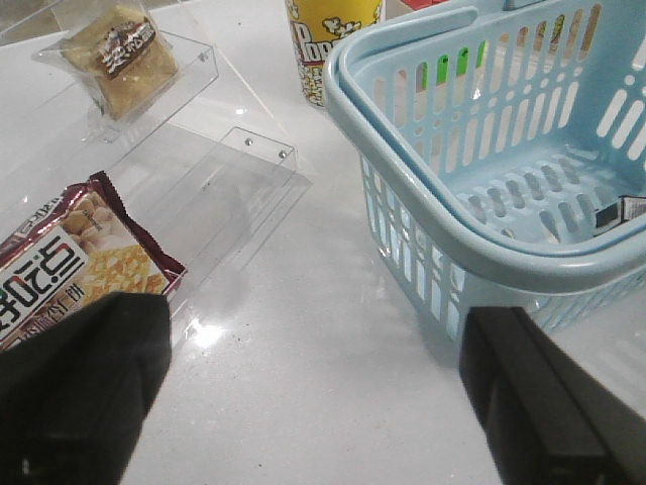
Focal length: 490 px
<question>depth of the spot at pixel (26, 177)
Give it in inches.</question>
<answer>21.7 in</answer>
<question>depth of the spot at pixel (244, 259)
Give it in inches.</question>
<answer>18.2 in</answer>
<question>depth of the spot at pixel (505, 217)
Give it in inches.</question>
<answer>18.2 in</answer>
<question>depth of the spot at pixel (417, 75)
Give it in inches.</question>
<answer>15.2 in</answer>
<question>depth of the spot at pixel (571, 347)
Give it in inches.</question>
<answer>15.3 in</answer>
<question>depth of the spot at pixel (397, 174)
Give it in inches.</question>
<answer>10.4 in</answer>
